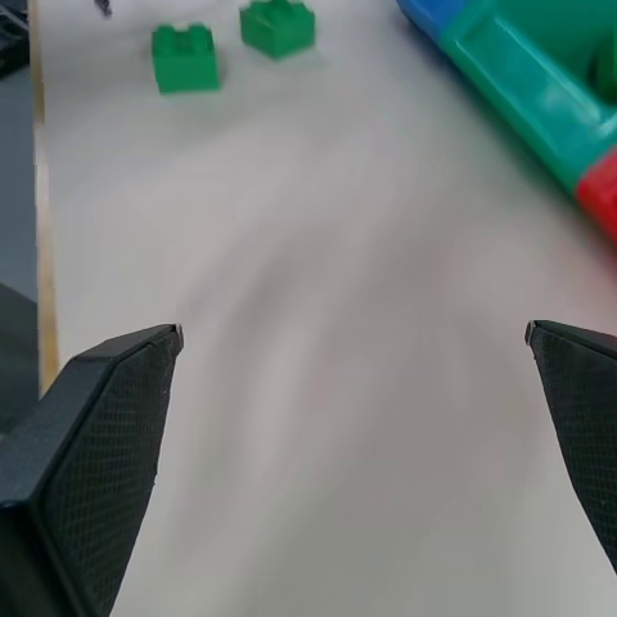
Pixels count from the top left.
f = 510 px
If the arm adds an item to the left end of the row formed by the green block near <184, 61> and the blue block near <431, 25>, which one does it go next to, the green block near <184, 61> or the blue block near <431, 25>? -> the green block
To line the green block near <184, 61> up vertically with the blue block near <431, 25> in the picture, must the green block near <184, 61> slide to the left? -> no
